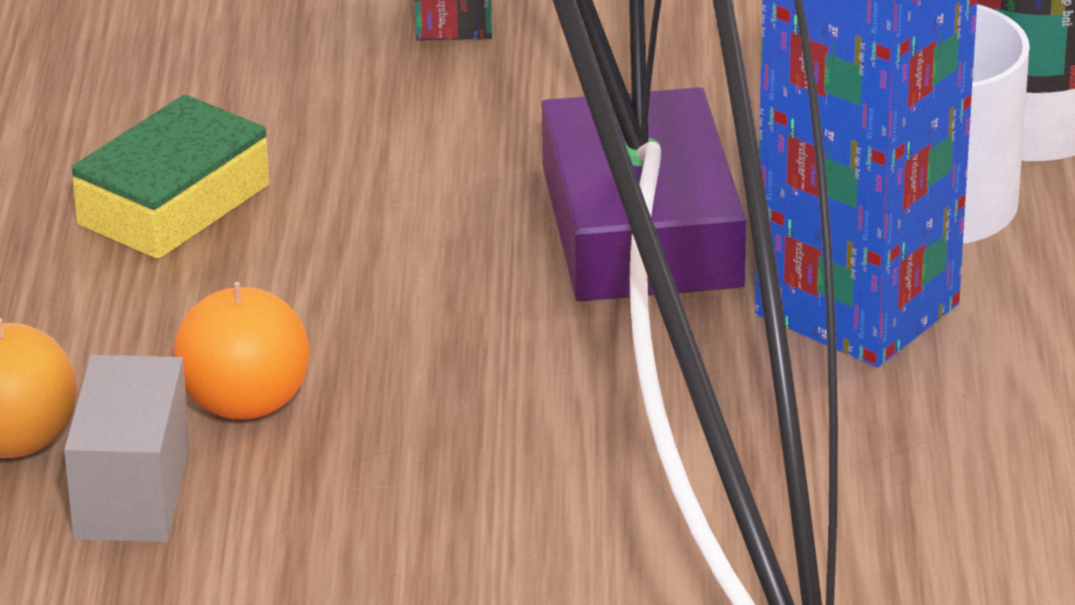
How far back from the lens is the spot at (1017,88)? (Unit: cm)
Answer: 184 centimetres.
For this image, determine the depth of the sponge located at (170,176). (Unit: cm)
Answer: 187 centimetres.
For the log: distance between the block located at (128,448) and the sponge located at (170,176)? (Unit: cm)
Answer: 24 centimetres.
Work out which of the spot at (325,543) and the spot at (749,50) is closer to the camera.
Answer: The spot at (325,543).
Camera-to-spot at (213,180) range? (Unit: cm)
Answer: 188 centimetres.
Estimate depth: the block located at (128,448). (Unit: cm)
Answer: 166 centimetres.
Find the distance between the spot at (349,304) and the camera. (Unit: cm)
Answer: 183 centimetres.
